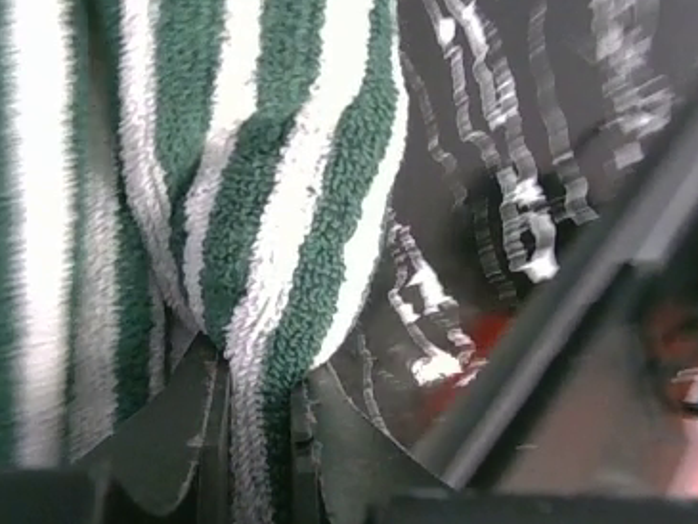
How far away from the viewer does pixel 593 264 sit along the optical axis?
0.320 metres

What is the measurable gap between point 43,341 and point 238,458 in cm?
4.1

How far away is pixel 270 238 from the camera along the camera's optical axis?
116 mm

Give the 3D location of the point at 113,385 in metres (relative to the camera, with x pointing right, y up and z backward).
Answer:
(-0.043, -0.022, -0.132)

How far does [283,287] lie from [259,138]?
0.94 inches

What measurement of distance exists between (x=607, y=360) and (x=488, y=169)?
11.4 centimetres

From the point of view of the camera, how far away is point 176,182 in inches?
4.69

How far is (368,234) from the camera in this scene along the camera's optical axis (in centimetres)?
12.6

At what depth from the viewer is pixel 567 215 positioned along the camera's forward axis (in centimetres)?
30.0

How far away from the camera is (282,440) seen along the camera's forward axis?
11.2 centimetres

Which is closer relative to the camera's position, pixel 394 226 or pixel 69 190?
pixel 69 190

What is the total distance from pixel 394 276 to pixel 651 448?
0.198 metres

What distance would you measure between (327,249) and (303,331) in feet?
0.045

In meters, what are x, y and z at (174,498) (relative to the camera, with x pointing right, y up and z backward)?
(-0.017, -0.023, -0.070)

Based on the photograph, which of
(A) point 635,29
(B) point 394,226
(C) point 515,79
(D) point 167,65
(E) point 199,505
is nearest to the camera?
(E) point 199,505

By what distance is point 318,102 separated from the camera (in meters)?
0.120

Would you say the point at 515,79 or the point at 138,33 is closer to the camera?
the point at 138,33

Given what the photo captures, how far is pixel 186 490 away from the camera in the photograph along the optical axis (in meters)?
0.075

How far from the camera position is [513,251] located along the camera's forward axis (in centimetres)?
27.2

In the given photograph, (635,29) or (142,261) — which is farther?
(635,29)

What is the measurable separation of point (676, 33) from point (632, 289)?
0.132m

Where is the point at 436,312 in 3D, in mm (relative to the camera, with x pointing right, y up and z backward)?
(27, -16, -240)

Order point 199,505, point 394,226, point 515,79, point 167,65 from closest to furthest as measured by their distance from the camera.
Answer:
point 199,505 < point 167,65 < point 394,226 < point 515,79
